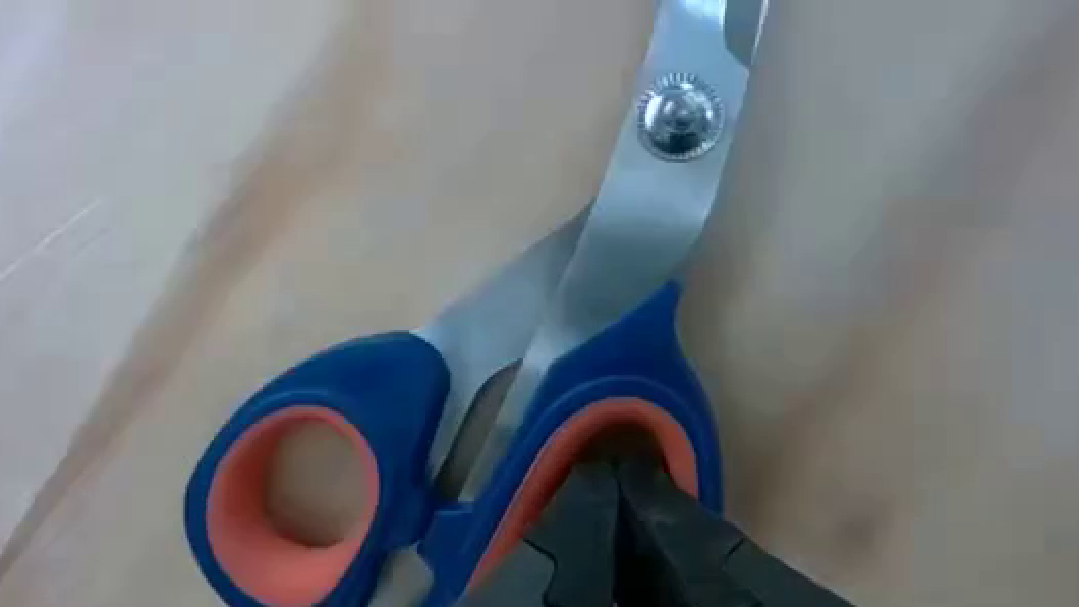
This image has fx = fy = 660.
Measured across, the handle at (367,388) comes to 3.7 cm.
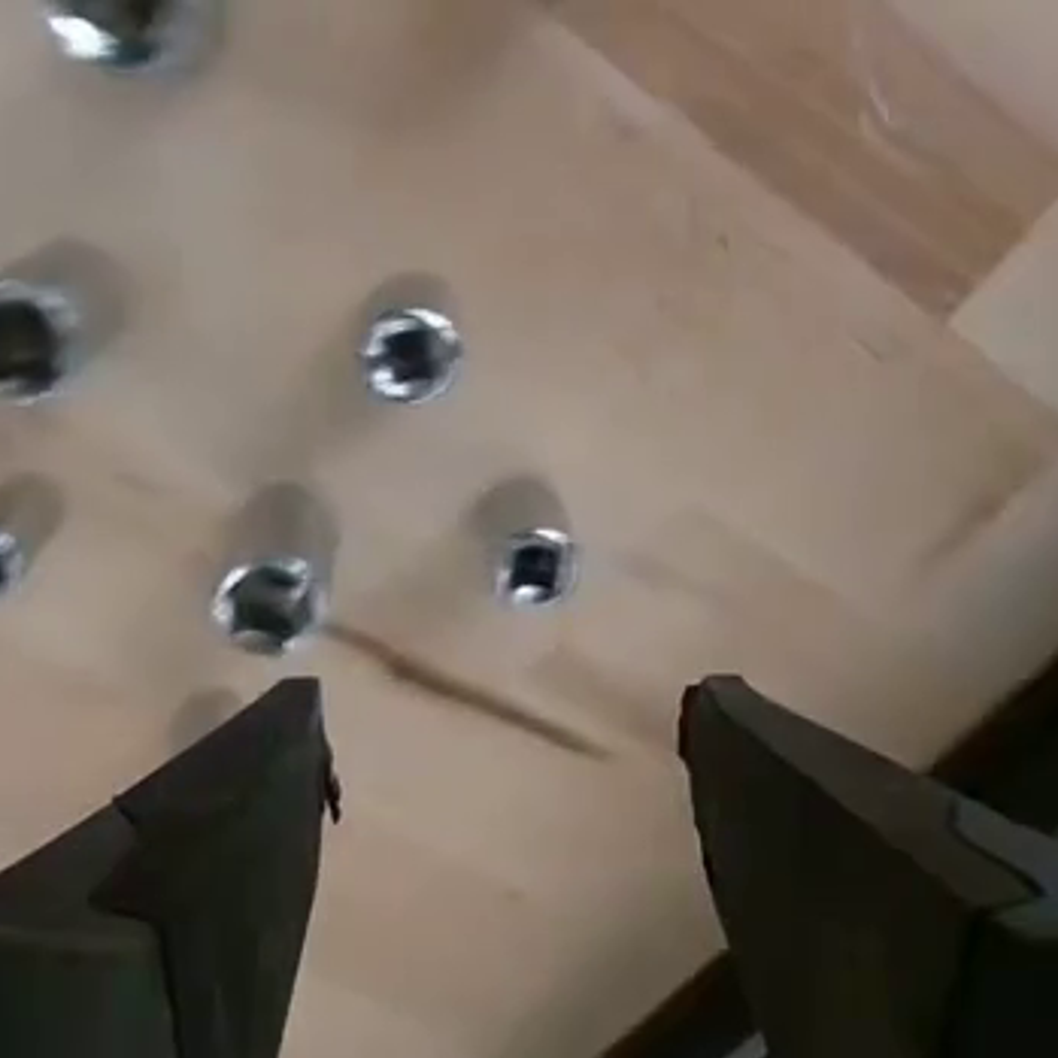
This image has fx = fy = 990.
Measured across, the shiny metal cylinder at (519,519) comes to 1.5 cm.
